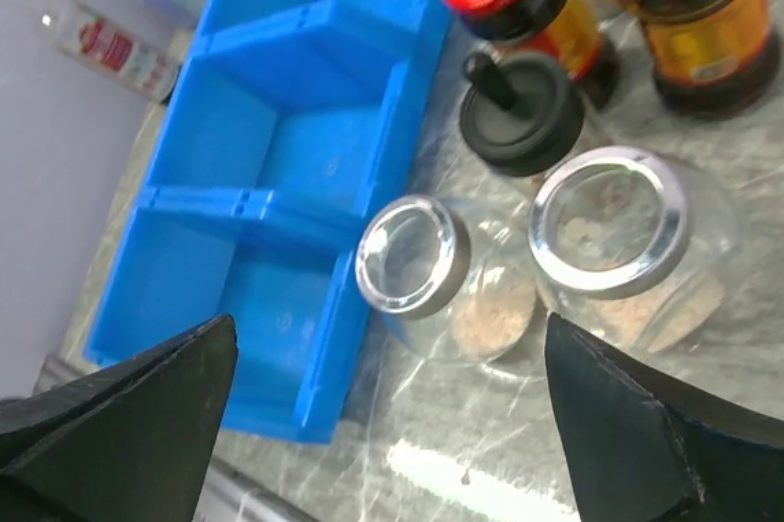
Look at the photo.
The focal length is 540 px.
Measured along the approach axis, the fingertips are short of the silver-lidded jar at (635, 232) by 2.9 inches.
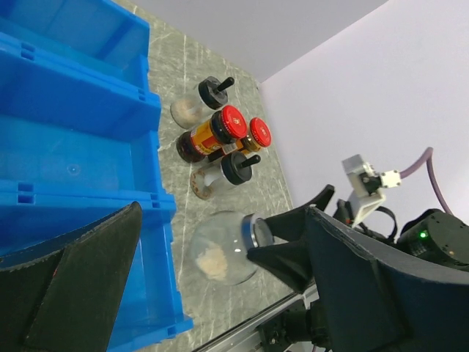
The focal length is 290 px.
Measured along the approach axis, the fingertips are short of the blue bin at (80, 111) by 8.9 inches.
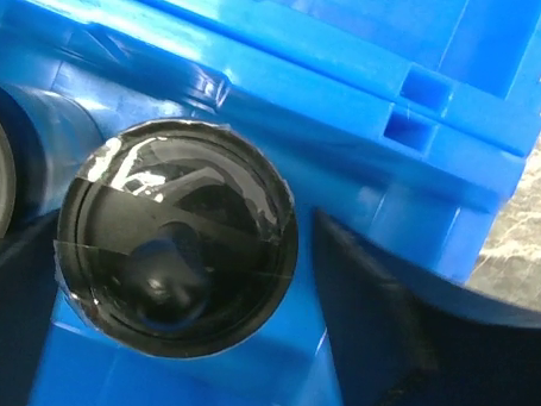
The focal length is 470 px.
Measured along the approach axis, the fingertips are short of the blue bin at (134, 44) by 0.8 inches.
